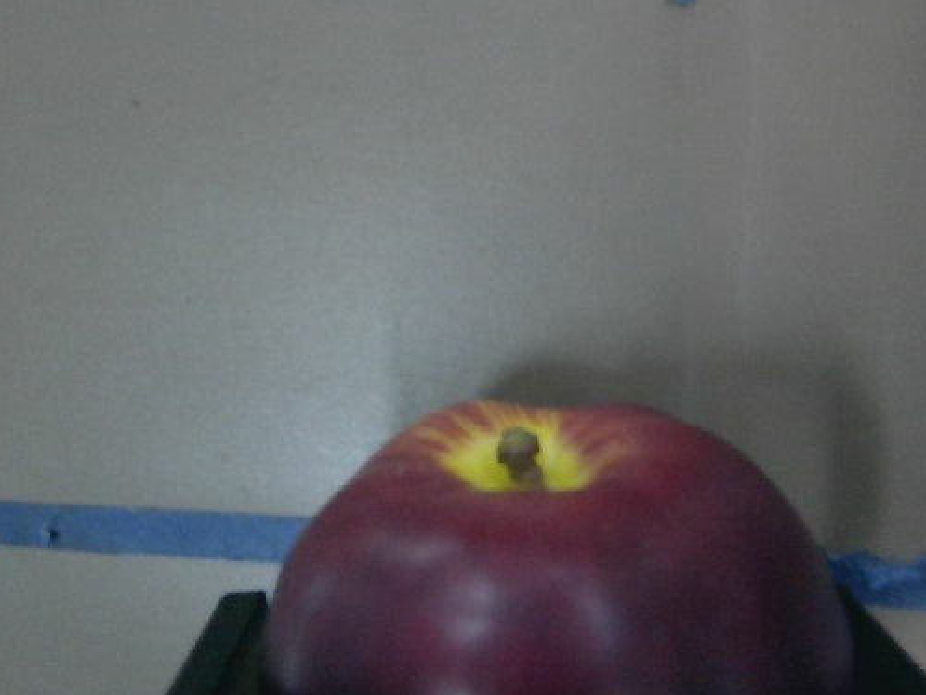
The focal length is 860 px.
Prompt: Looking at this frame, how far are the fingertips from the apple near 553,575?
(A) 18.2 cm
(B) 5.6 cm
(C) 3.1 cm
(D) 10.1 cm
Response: B

